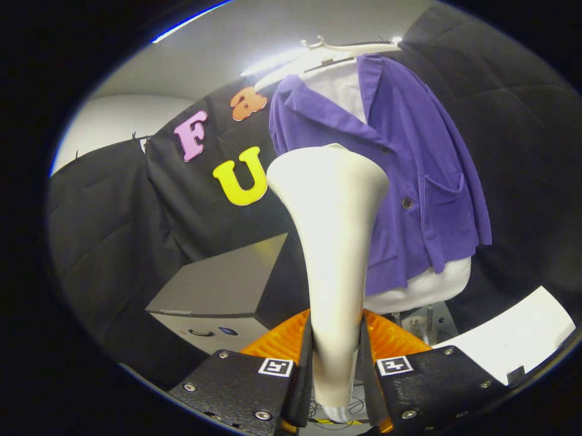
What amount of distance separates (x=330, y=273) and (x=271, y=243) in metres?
0.429

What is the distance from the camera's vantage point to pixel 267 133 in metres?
0.951

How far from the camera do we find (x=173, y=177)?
1078 millimetres

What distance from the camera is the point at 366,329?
0.094 m

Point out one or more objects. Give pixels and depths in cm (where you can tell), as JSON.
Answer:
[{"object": "white shirt", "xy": [425, 287], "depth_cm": 35.9}, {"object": "steamer", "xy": [331, 242], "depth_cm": 11.6}, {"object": "purple jacket", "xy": [418, 175], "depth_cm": 30.2}, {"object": "grey box", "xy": [213, 297], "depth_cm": 38.7}, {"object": "white hanger", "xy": [328, 51]}]

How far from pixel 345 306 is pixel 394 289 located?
375 mm

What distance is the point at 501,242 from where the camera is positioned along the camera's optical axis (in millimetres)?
493

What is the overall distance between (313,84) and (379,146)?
21.9 cm

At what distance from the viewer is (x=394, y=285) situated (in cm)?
38.2

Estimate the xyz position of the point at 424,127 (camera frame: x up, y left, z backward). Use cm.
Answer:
(20.3, -23.6, -27.3)

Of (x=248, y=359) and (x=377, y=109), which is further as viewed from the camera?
(x=377, y=109)

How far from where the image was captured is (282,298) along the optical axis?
36.8cm

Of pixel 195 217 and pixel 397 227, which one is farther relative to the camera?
pixel 195 217

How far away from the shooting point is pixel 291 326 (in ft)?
0.360

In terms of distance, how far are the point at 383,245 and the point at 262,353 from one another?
0.367 meters

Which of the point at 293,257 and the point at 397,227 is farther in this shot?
the point at 293,257

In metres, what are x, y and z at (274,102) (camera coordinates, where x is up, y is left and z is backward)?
(0.294, 0.052, -0.371)

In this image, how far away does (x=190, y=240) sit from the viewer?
1148 mm
